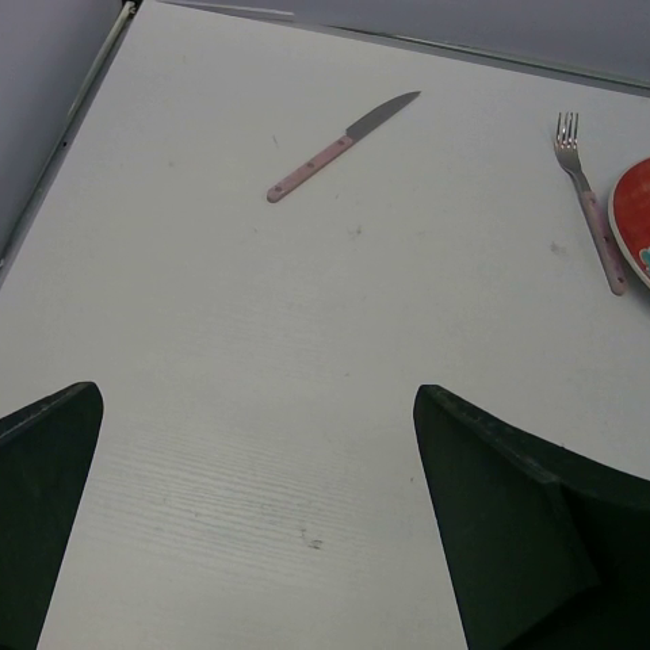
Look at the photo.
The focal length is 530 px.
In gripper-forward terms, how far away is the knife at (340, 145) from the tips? 0.403 metres forward.
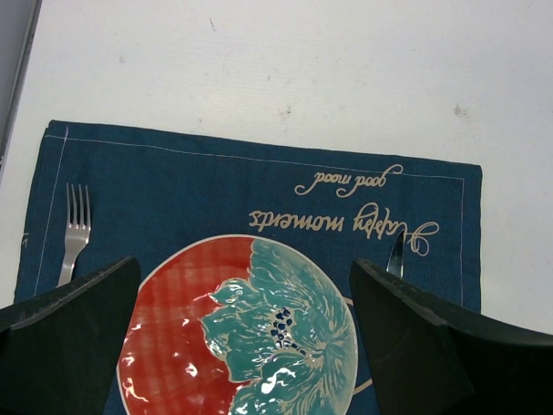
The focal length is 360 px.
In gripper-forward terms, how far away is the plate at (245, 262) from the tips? 0.105 metres forward.
